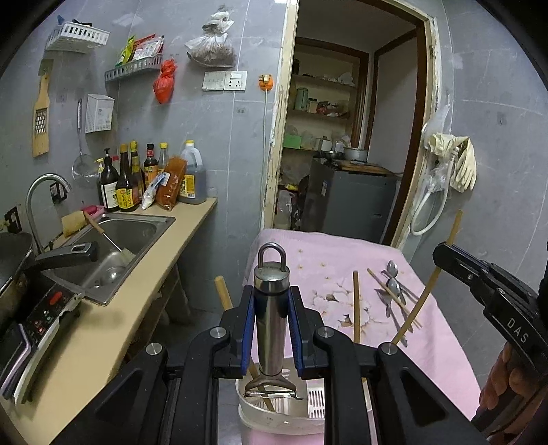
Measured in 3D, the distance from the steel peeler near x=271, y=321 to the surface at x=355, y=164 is 138 cm.
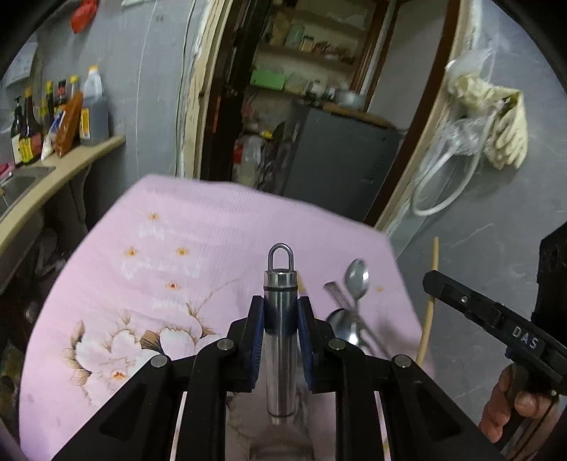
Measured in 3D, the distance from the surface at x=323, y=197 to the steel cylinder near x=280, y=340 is 100 cm.
